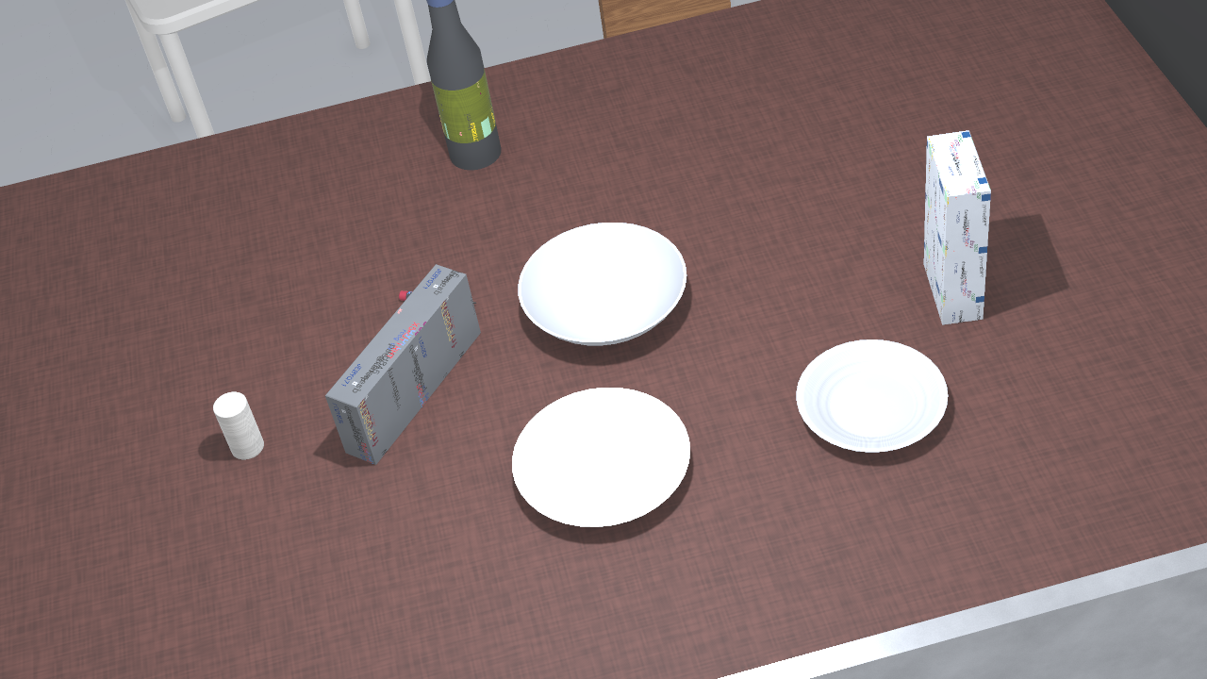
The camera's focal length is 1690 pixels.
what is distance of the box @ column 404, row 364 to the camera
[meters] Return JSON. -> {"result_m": 1.63}
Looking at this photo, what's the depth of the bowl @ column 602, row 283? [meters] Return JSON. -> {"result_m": 1.77}
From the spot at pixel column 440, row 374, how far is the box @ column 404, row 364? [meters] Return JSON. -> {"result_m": 0.07}
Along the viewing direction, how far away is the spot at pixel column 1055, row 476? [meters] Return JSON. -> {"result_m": 1.53}
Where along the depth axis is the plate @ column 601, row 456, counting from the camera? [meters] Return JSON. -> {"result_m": 1.61}
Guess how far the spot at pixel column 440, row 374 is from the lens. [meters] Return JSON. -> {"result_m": 1.70}
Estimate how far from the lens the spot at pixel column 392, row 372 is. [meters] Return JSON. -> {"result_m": 1.61}
